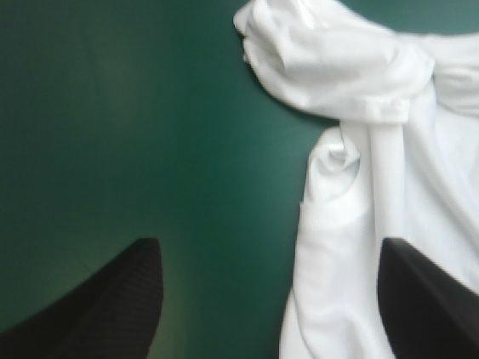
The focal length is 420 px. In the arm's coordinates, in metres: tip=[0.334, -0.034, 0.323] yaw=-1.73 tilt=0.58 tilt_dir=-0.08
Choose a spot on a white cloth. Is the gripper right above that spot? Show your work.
White cloth: at (431, 161)
Where the gripper would land: (287, 255)
Gap right in the picture ≈ 0.130 m
Gap up in the picture ≈ 0.078 m
Picture right, in the arm's axes = (cos(yaw), sin(yaw)) = (cos(-1.73), sin(-1.73)) = (-0.159, -0.987)
Picture up, in the arm's axes = (-sin(yaw), cos(yaw)) = (0.987, -0.159)
Move = gap right * picture right + gap up * picture up = 0.130 * (-0.159, -0.987) + 0.078 * (0.987, -0.159) = (0.056, -0.141) m
Target = tip + move = (0.334, -0.034) + (0.056, -0.141) = (0.390, -0.175) m
Distance to move = sqrt(0.056^2 + (-0.141)^2) = 0.152 m
Lined up (within 0.02 m)? 0.152 >= 0.02, so no
